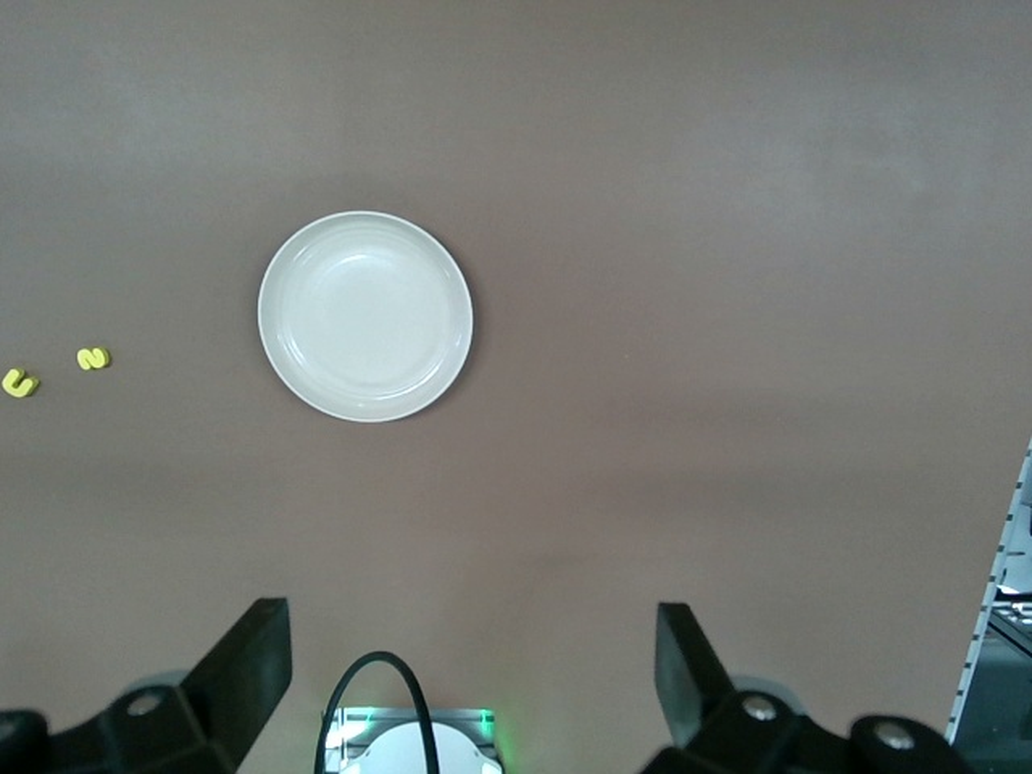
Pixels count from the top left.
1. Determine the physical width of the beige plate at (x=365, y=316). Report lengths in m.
Just about 0.203 metres.
